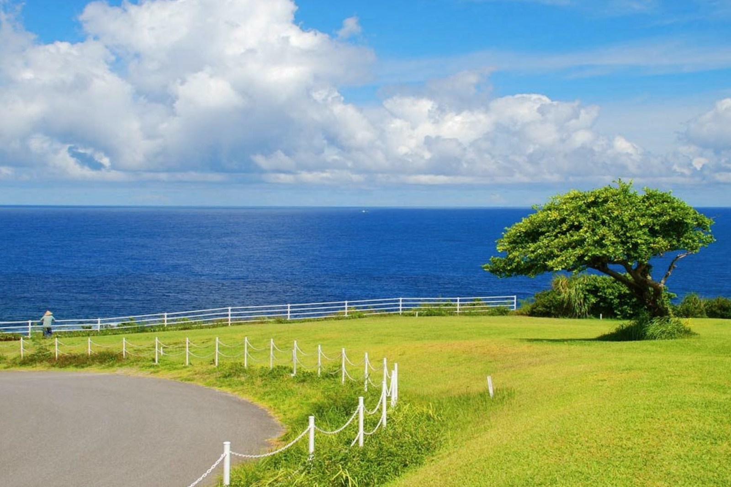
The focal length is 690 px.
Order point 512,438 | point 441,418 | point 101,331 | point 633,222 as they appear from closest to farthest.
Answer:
point 512,438 < point 441,418 < point 633,222 < point 101,331

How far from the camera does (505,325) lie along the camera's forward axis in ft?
114

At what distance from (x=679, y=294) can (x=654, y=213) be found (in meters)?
57.9

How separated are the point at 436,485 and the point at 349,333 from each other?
2320cm

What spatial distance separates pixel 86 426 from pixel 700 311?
3484 cm

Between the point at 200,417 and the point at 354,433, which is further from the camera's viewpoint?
the point at 200,417

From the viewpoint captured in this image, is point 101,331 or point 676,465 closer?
point 676,465

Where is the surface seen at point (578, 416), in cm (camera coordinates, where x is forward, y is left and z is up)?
(1369, -420, -342)

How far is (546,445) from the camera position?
12211 millimetres

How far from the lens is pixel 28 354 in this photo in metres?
31.4

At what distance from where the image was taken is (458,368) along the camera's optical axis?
877 inches

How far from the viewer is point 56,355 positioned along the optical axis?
101ft

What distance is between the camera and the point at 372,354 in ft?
88.5

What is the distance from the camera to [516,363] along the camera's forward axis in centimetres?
2153

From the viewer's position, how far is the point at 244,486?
11.6 m

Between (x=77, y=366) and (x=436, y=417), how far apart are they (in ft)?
61.8

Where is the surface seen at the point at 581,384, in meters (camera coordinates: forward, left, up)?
(16.73, -5.22, -3.41)

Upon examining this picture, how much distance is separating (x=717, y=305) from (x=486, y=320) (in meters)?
13.8

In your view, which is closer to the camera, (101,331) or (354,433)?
(354,433)

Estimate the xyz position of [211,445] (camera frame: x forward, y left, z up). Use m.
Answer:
(15.55, 3.46, -4.53)

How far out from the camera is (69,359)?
29906mm

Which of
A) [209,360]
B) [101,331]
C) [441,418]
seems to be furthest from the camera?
[101,331]

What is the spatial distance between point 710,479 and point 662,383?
5.81m
